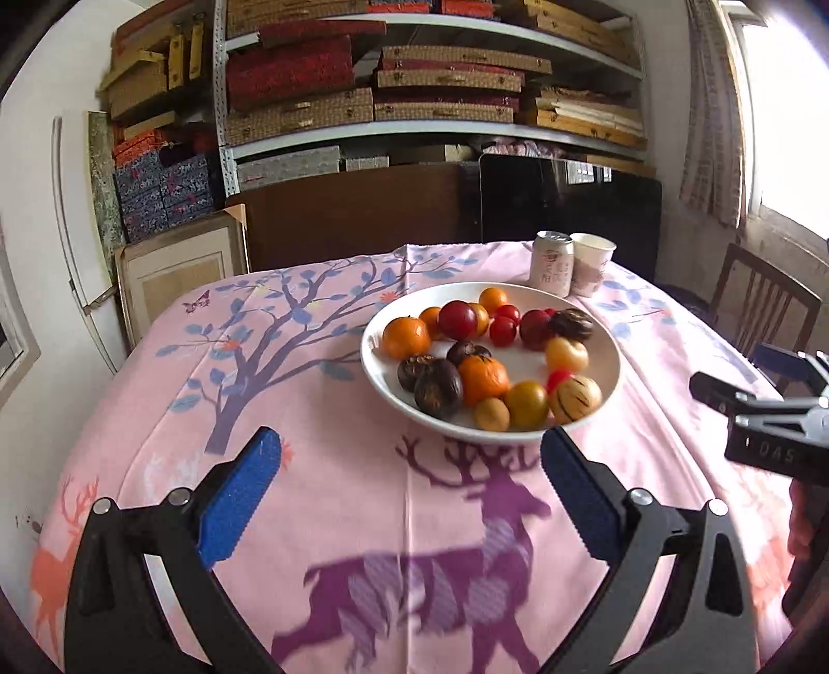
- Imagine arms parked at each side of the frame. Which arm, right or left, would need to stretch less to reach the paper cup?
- right
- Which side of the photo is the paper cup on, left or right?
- right
